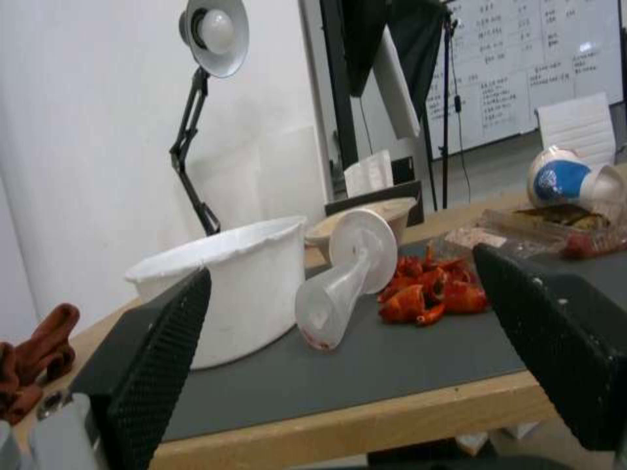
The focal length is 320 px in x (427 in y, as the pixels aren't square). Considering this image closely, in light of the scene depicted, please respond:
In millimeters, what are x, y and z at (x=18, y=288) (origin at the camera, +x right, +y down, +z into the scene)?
(-804, 103, 861)

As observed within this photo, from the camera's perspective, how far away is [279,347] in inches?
13.40

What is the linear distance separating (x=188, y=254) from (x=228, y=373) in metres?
0.209

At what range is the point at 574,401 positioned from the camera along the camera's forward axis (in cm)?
7.6

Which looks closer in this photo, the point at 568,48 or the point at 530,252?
the point at 530,252

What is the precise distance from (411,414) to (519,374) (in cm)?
7.7

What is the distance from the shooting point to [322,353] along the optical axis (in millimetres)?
308

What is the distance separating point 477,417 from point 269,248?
0.695ft

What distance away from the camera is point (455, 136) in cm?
253.5

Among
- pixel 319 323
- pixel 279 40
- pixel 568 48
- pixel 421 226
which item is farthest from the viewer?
pixel 568 48

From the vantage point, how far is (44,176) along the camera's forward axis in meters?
0.909

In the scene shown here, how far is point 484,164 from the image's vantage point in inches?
110.62

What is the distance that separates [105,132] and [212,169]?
31.7 cm

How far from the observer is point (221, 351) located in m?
0.329

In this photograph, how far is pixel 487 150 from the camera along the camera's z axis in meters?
2.791

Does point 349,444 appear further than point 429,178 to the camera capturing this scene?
No

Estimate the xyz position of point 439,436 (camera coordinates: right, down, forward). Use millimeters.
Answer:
(85, 100, 213)

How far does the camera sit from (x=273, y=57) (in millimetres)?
824

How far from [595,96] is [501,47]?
693 mm

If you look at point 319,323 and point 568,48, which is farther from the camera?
point 568,48

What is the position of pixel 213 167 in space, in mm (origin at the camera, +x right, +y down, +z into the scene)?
(-270, -146, 870)

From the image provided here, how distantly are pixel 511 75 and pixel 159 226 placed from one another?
2.699 metres

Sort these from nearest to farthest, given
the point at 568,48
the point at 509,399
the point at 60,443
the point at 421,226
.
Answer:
the point at 60,443, the point at 509,399, the point at 421,226, the point at 568,48
